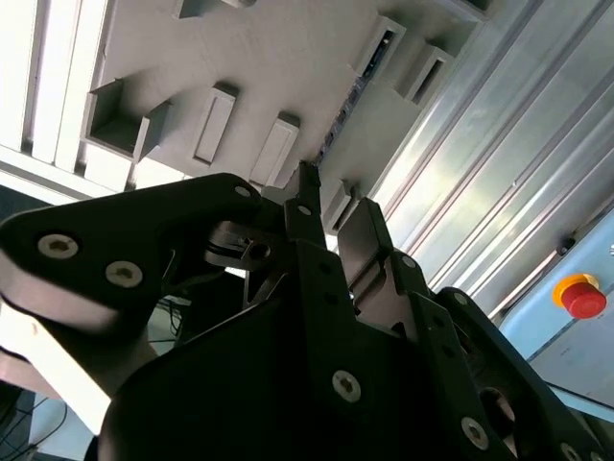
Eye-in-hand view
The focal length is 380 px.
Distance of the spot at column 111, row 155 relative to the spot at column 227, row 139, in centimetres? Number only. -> 9.4
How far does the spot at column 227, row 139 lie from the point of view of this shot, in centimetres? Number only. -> 27.8
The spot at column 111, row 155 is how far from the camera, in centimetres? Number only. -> 29.1
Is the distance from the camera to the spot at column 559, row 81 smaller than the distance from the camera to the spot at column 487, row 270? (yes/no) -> Yes
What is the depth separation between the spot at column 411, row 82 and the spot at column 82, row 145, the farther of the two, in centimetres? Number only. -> 4.7
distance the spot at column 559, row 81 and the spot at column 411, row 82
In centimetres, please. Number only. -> 11.1
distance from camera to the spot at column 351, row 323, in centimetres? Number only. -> 8.1
